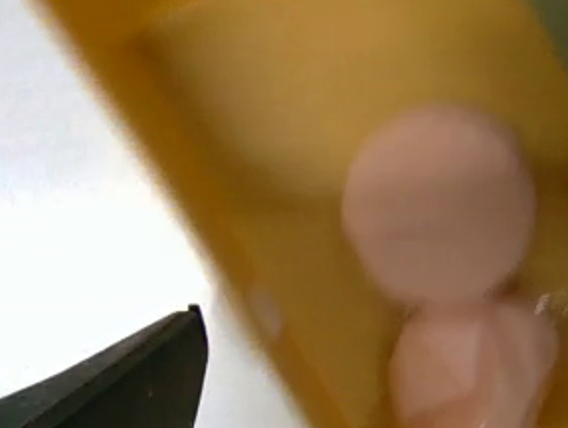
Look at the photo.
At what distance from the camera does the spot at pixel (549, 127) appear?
around 9.4 inches
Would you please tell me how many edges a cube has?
A cube has 12 edges.
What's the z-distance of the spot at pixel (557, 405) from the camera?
around 9.5 inches
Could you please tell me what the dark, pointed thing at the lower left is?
Probably a gripper finger
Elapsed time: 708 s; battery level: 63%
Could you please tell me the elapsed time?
The elapsed time is 708 s.
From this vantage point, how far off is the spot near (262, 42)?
around 9.5 inches
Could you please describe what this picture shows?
A blurry close-up shows a yellow container with a round pinkish object and another pale pink, shiny item inside, beside a bright white surface and a dark pointed shape at the lower left.
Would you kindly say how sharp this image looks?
The image is quite blurry, with few crisp details.
